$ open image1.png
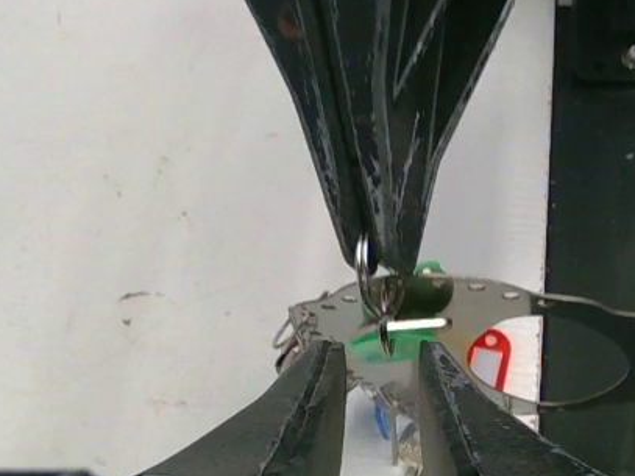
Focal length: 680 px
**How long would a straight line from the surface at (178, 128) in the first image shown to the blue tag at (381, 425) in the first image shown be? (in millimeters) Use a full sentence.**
The real-world distance between the surface at (178, 128) in the first image shown and the blue tag at (381, 425) in the first image shown is approximately 231 mm.

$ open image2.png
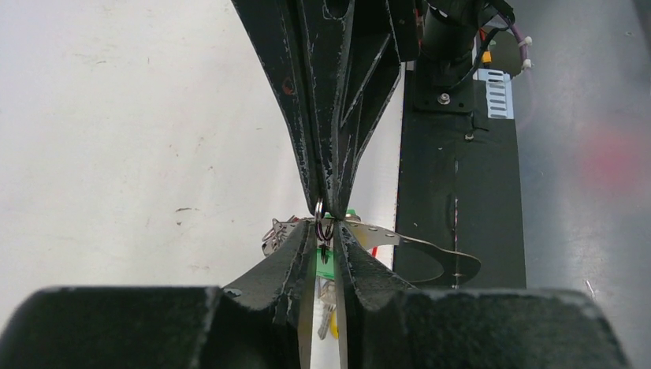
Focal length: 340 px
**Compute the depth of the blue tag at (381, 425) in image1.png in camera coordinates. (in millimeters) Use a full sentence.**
The blue tag at (381, 425) in image1.png is at a depth of 347 mm.

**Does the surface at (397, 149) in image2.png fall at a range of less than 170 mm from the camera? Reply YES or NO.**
NO

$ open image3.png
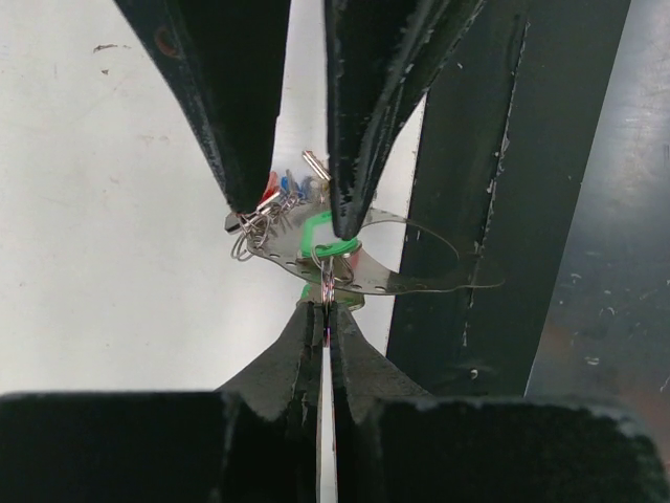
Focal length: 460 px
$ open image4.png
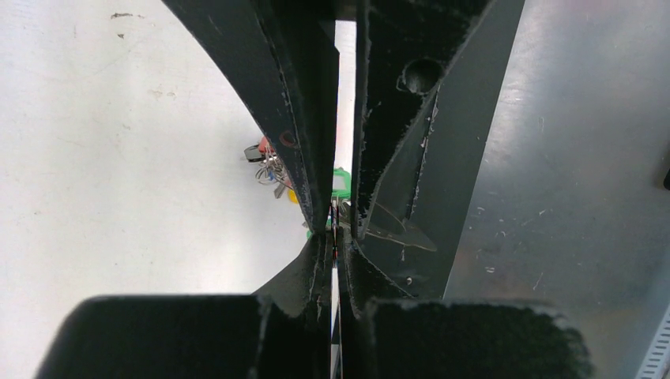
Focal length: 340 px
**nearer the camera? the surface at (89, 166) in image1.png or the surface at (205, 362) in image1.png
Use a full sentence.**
For the surface at (89, 166) in image1.png versus the surface at (205, 362) in image1.png, closer to the camera is the surface at (205, 362) in image1.png.

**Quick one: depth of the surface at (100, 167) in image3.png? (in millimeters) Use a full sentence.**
From where the picture was taken, the surface at (100, 167) in image3.png is about 355 mm away.

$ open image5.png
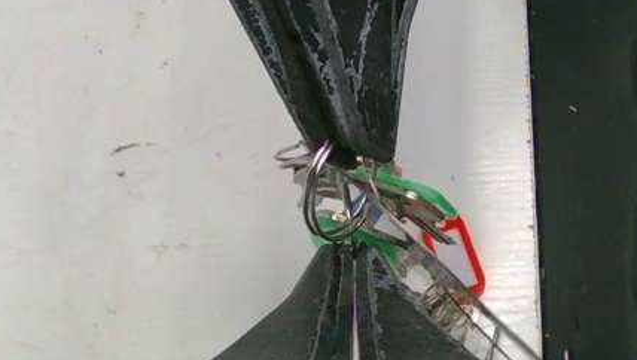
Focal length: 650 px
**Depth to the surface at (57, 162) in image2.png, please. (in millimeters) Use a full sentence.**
The camera sees the surface at (57, 162) in image2.png at a depth of 423 mm.

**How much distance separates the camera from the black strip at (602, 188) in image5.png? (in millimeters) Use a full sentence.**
The range from the camera to the black strip at (602, 188) in image5.png is 316 mm.

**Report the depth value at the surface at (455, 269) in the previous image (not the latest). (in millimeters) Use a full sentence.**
Looking through the camera, the surface at (455, 269) in the previous image (not the latest) is about 411 mm away.

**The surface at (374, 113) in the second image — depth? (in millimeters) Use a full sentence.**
The surface at (374, 113) in the second image appears at a camera distance of 161 mm.

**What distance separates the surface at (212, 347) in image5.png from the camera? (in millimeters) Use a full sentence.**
The surface at (212, 347) in image5.png sits 351 mm from the camera.

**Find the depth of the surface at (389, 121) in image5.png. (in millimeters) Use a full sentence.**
The photo places the surface at (389, 121) in image5.png at a depth of 133 mm.

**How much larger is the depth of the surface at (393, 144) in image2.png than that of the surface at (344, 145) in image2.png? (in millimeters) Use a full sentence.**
The surface at (393, 144) in image2.png sits deeper in the scene than the surface at (344, 145) in image2.png, by 252 mm.

